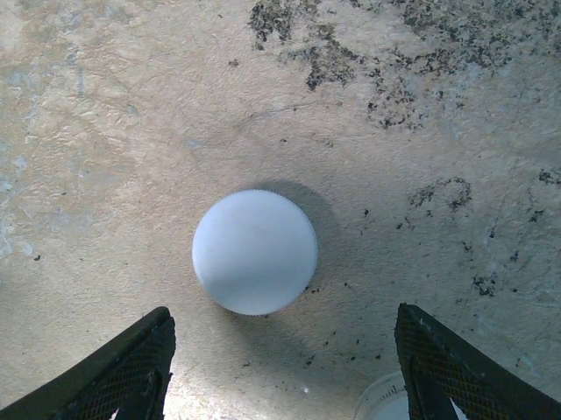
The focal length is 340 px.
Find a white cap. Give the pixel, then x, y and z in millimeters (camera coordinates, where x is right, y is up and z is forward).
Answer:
[254, 252], at (-8, -14, 109)

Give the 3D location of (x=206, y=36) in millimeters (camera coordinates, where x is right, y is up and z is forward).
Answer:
(-27, 63, 125)

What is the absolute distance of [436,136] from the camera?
0.380 feet

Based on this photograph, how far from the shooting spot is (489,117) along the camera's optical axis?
11.5 centimetres

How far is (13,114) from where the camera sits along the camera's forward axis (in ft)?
0.423

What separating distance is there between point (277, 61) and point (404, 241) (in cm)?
7.7

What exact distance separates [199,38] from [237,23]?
0.015 metres

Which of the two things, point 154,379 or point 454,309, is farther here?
point 454,309

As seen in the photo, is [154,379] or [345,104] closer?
[154,379]

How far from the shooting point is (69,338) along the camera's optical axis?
120mm

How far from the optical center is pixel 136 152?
0.124 metres

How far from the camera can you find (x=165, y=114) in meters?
0.124

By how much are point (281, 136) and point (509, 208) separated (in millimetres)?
80

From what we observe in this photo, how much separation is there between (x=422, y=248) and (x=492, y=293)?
26 millimetres

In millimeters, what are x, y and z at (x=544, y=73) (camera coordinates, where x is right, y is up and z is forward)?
(89, 46, 115)

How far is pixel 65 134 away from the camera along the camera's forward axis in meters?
0.127

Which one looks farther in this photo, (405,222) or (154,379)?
(405,222)

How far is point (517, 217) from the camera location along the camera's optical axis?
0.112 m
